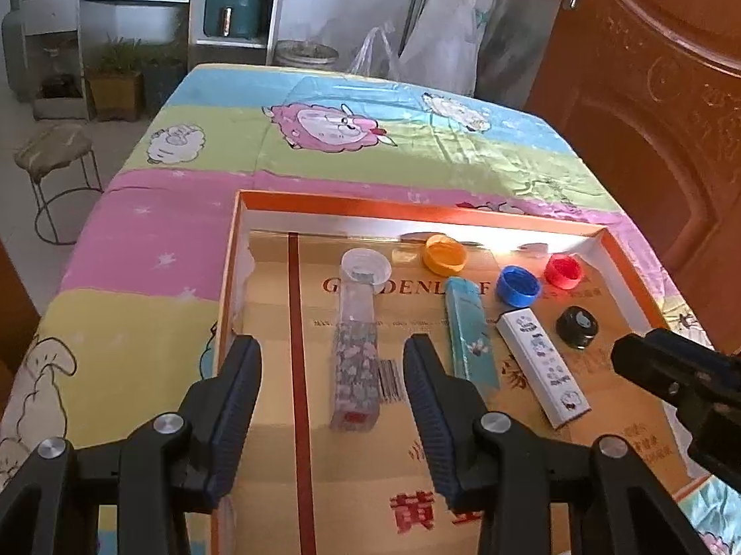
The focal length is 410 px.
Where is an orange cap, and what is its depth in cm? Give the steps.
Location: (444, 253)
Opposite edges: (424, 246), (464, 266)
Apparent span = √((464 − 424)² + (266 − 246)²) = 45 px
True span ≈ 3.0 cm
Depth = focal length × true span / apparent span = 410 × 3.0 / 45 = 27.3 cm
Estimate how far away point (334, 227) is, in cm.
26.7
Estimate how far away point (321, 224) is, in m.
0.265
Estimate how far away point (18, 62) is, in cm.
139.4
